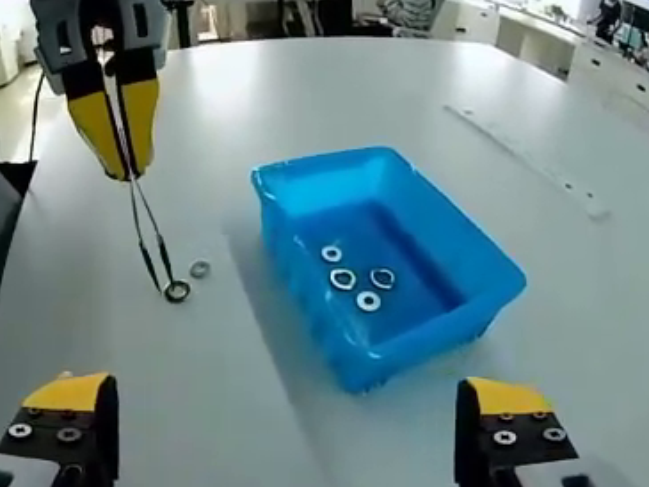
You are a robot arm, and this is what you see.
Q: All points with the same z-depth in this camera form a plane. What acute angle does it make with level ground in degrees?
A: 47
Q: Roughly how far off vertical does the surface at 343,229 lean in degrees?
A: 89
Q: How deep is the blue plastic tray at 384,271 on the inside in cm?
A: 5.0
